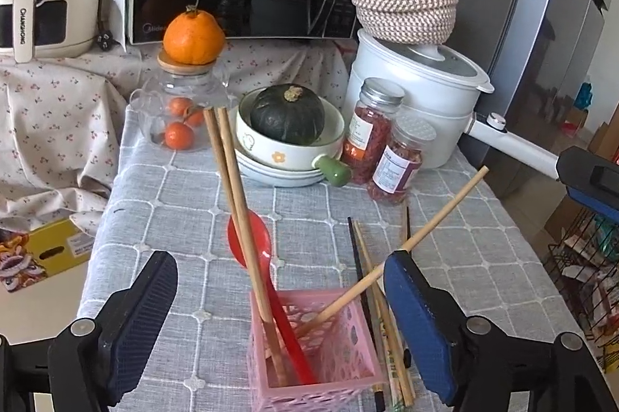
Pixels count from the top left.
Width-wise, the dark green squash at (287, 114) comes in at 9.7 cm.
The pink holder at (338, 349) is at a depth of 23.9 cm.
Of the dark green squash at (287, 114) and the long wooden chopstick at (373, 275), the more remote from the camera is the dark green squash.
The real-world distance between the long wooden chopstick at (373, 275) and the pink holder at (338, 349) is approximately 7.3 cm.
